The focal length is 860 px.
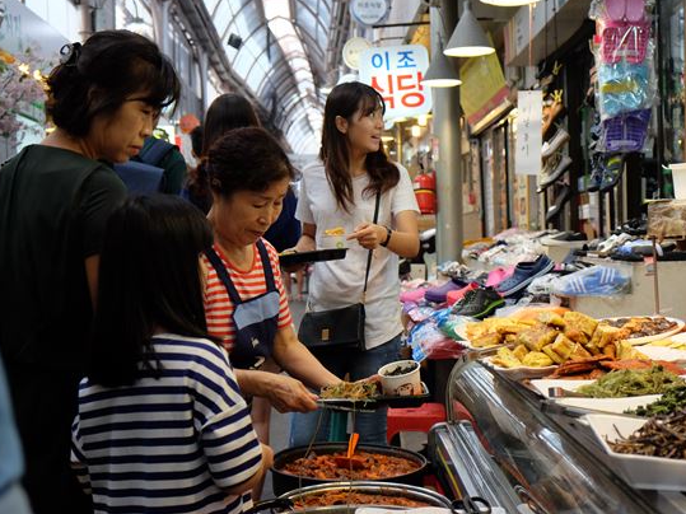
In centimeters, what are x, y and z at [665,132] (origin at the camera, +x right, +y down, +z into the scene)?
(232, -90, 615)

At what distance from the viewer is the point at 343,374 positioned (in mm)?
4166

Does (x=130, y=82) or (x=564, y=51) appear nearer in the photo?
(x=130, y=82)

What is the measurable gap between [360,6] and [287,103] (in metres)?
39.9

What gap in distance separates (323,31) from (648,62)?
31.7m

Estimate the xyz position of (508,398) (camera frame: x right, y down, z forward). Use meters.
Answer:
(0.55, 0.47, 2.84)

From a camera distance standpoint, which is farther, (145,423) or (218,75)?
(218,75)

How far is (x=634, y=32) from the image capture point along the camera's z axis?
5.07 m

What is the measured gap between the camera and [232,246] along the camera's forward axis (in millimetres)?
3035

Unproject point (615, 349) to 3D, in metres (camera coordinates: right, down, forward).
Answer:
(0.90, 0.30, 2.82)

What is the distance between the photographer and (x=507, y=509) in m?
2.65

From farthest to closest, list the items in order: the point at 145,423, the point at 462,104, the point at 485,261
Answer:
the point at 462,104 > the point at 485,261 > the point at 145,423

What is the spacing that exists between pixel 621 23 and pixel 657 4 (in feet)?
5.18

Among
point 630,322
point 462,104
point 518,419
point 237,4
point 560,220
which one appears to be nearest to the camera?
point 518,419

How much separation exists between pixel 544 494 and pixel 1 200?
5.46ft

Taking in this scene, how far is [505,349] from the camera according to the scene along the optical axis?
3.12 m

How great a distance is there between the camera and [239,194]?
298cm

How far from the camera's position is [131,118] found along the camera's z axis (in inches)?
94.8

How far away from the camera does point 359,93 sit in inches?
169

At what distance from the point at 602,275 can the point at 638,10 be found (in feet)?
5.35

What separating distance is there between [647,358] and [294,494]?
4.30ft

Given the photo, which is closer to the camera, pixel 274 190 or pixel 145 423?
pixel 145 423

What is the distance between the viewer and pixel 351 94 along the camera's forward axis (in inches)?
169
